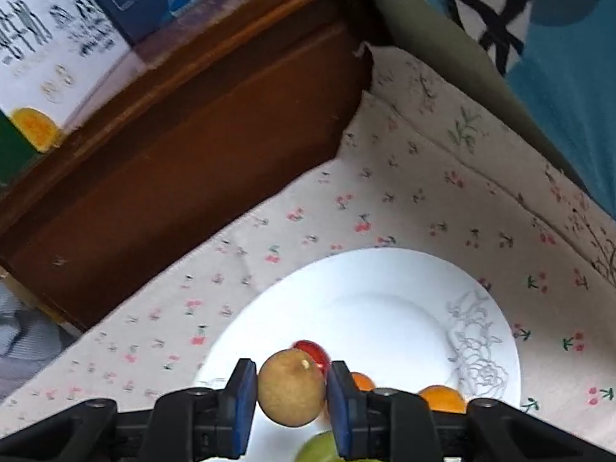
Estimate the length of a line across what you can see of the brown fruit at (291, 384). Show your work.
True size: about 2.5 cm
Edge pixels: (290, 426), (292, 348)
Apparent size = sqrt((292 - 290)^2 + (426 - 348)^2) = 78 px
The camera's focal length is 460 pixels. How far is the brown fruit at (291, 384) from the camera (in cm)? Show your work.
Distance from the camera = focal length * true size / apparent size = 460 * 2.5 / 78 = 14.7 cm
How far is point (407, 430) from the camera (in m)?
0.081
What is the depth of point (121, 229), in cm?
44.1
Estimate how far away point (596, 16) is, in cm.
9.7
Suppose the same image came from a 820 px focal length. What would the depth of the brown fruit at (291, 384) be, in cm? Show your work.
Distance from the camera = focal length * true size / apparent size = 820 * 2.5 / 78 = 26.3 cm
